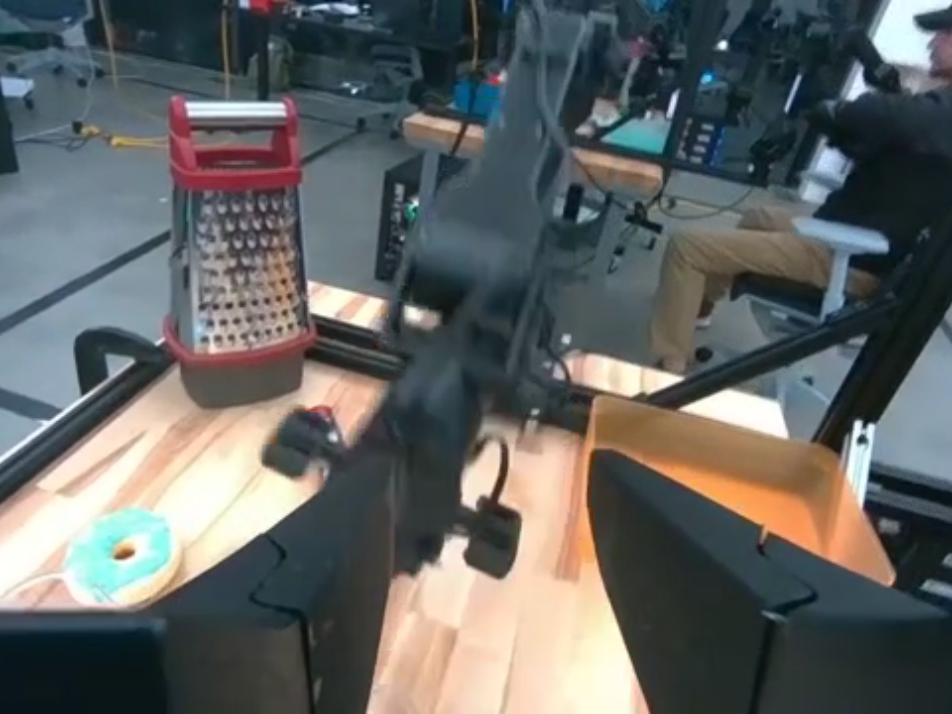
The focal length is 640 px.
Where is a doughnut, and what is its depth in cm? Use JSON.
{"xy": [121, 564], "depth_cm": 48.9}
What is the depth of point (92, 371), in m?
0.740
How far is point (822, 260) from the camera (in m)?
2.058
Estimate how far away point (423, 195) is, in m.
2.196
